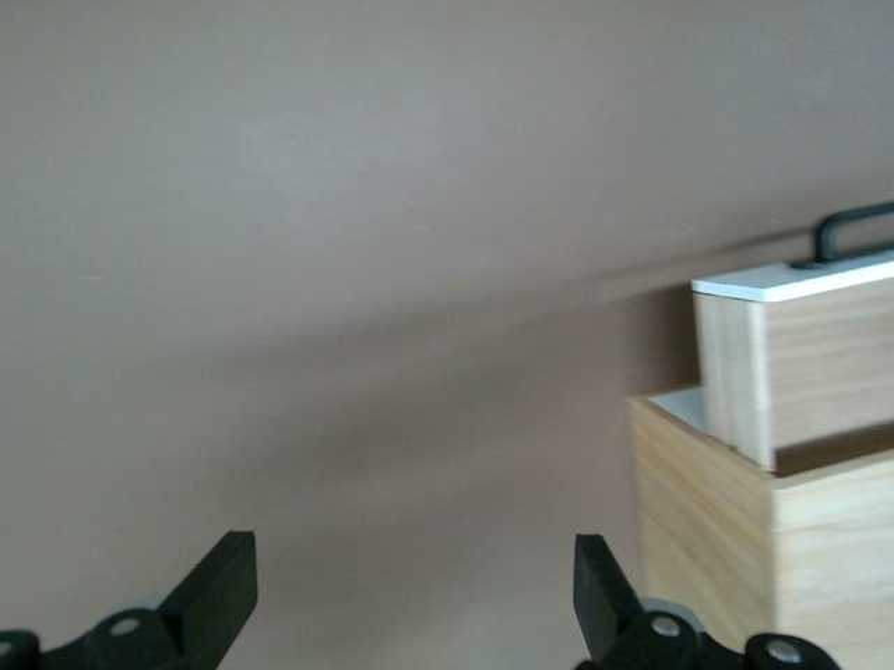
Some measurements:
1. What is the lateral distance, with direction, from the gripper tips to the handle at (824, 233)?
Right: 0.30 meters.
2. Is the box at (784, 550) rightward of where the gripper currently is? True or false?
True.
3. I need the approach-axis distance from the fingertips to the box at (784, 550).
0.19 meters.
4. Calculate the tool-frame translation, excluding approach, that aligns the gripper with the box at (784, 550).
Right: 0.24 meters; down: 0.10 meters.
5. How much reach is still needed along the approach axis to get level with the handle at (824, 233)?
0.26 meters.
